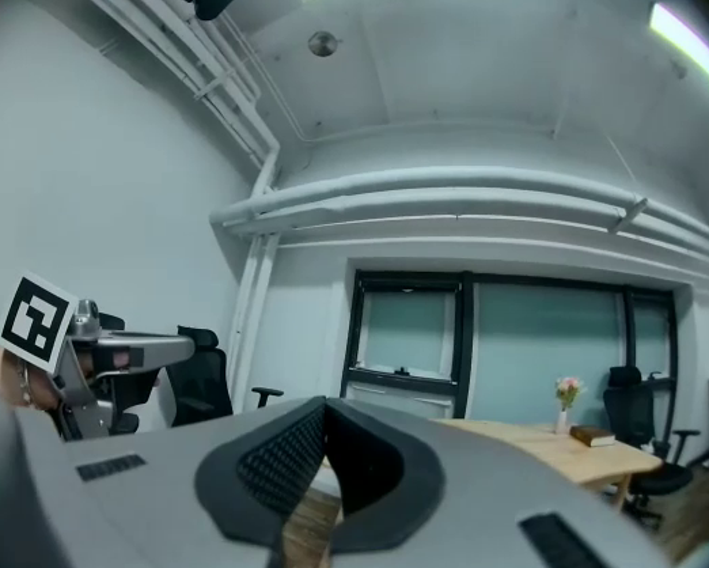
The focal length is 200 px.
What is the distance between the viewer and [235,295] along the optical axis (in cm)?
176.8

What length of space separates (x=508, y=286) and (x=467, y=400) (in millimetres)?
968

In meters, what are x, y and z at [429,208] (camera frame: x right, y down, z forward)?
(0.469, -0.469, 1.221)

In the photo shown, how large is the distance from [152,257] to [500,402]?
2742 millimetres

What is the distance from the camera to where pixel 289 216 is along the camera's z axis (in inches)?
56.89

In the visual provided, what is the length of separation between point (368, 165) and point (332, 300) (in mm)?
1243

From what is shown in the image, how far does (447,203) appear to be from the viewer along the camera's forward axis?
1.165m

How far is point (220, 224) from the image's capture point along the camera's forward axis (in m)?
1.590

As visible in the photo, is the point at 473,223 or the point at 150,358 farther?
the point at 473,223

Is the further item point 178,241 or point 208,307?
point 208,307

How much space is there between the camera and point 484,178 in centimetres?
93.7

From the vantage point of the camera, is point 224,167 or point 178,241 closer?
point 178,241

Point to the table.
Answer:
(560, 447)

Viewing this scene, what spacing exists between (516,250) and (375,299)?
3.824ft

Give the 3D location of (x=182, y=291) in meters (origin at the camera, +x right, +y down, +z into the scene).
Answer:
(-1.303, 0.036, 1.255)

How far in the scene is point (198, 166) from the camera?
1.315 m

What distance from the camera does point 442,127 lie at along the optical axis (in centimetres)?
166.6

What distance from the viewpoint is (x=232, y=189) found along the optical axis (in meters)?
1.693
